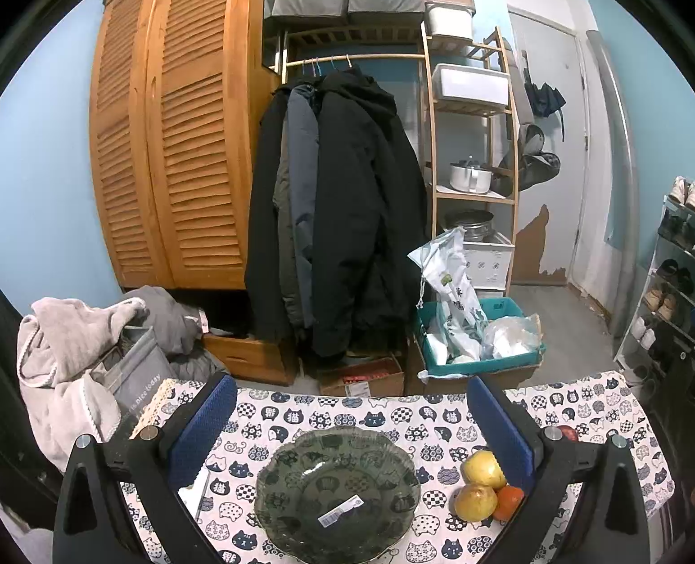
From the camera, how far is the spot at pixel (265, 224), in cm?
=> The depth is 65.6 cm.
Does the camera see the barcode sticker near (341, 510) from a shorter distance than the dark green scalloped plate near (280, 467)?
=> yep
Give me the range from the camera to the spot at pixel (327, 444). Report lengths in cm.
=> I'd estimate 42.5 cm.
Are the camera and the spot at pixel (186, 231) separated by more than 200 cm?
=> nope
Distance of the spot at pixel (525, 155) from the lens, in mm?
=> Roughly 734 mm.
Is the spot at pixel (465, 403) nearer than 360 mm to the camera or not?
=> nope
